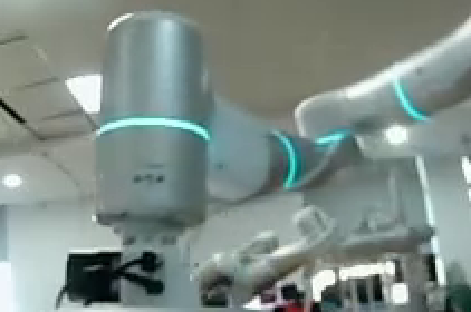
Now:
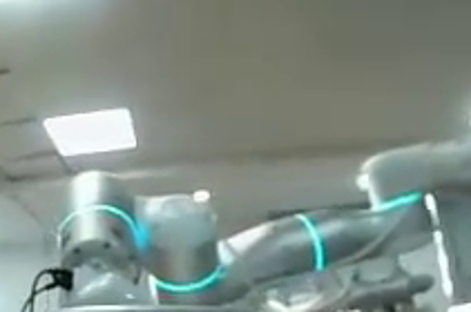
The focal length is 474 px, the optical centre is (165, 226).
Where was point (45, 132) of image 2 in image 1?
[69, 92]
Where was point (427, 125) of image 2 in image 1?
hidden
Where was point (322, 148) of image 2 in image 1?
hidden
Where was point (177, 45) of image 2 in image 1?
[186, 4]
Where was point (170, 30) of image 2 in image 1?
out of view
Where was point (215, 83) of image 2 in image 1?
[229, 39]
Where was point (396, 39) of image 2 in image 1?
out of view
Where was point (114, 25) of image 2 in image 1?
out of view
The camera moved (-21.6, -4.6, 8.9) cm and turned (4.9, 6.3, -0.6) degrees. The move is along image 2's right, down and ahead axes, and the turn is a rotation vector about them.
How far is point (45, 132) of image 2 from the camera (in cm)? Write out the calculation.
Match in image 1: (69, 92)
Lens distortion: too large to triangulate
Estimated depth ≈ 330.5 cm
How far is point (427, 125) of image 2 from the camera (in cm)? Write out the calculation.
Match in image 1: hidden, so can't triangulate
Estimated depth ≈ 375.5 cm
